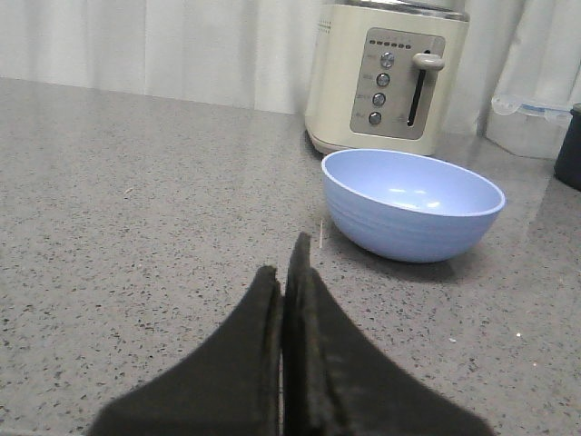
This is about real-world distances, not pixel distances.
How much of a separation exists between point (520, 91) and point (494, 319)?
607mm

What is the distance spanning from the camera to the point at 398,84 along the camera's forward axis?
1.556 ft

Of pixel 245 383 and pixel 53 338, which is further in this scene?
pixel 53 338

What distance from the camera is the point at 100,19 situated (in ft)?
2.30

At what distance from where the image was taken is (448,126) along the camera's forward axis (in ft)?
2.53

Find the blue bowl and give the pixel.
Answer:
[414, 204]

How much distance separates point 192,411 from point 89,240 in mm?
276

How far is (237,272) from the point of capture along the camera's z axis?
0.943 ft

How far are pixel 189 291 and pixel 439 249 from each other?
16.1cm

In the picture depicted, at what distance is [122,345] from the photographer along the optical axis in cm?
21.6

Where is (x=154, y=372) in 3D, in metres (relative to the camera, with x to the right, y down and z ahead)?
(-0.062, 0.079, 0.203)

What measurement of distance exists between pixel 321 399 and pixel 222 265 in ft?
0.77

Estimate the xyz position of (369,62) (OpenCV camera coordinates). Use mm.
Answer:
(81, -141, 466)

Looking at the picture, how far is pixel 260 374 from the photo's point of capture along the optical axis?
6.8cm

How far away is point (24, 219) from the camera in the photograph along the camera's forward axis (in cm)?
31.8

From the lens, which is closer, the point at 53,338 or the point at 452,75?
the point at 53,338

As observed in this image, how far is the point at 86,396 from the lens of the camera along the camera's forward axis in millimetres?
187

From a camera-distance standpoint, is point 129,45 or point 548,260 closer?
point 548,260
